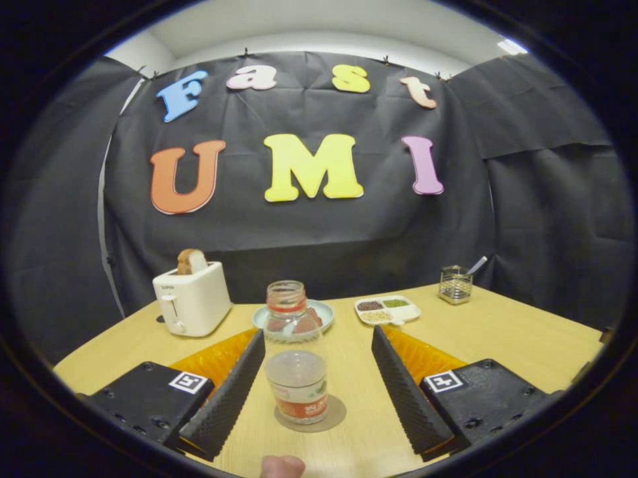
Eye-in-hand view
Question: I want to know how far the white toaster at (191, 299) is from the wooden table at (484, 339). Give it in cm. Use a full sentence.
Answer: The wooden table at (484, 339) lies at a distance from the white toaster at (191, 299) of about 61.4cm.

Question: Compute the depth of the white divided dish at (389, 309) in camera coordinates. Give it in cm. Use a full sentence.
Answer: Seen from the camera, the white divided dish at (389, 309) lies at a depth of 51.4cm.

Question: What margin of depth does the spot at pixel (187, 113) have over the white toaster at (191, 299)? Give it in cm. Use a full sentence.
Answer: Relative to the white toaster at (191, 299), the spot at pixel (187, 113) is further back by 28.5cm.

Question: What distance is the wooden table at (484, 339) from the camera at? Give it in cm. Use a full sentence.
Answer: The distance between the lens and the wooden table at (484, 339) is 29.8cm.

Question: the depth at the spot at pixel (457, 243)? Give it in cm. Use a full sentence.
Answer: The camera sees the spot at pixel (457, 243) at a depth of 82.4cm.

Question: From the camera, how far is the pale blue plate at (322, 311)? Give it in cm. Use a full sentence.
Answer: The pale blue plate at (322, 311) sits 51.8cm from the camera.

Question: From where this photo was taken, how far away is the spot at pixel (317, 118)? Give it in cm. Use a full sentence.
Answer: In this image, the depth of the spot at pixel (317, 118) is roughly 76.0cm.

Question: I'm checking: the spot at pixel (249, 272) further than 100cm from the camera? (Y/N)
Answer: N

